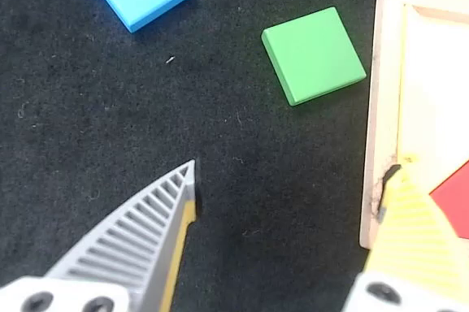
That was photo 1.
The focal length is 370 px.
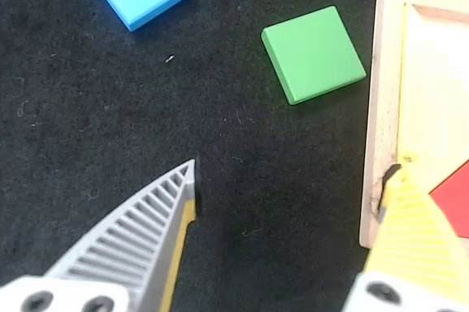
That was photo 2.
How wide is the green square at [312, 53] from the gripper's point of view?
The green square at [312, 53]: about 0.035 m.
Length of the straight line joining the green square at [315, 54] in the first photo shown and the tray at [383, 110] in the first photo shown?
Just about 0.038 m.
